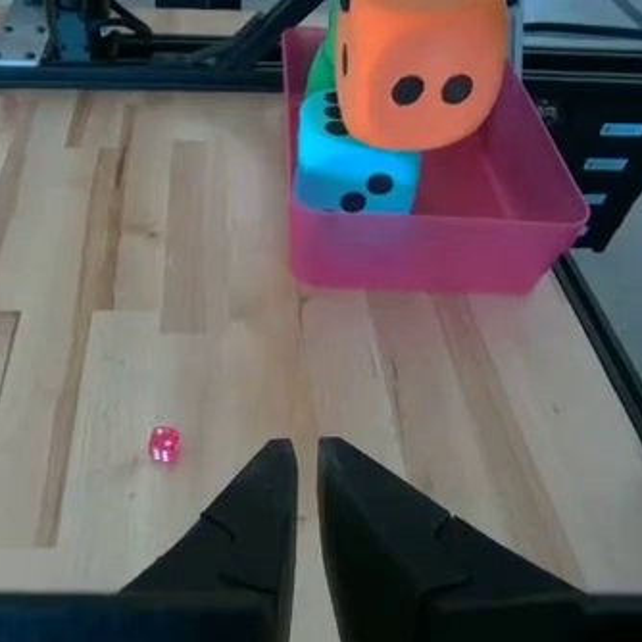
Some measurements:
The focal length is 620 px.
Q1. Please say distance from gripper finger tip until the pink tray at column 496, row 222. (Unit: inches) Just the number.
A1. 12.1

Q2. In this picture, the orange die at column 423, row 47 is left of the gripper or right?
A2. right

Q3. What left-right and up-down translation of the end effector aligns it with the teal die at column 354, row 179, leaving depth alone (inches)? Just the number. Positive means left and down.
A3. -2.1, -0.9

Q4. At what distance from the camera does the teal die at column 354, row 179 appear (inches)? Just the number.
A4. 15.7

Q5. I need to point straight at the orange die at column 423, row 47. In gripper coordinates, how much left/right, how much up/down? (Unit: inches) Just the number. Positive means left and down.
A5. -3.2, -3.7

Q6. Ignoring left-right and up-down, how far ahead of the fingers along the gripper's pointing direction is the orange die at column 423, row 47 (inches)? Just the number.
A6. 10.5

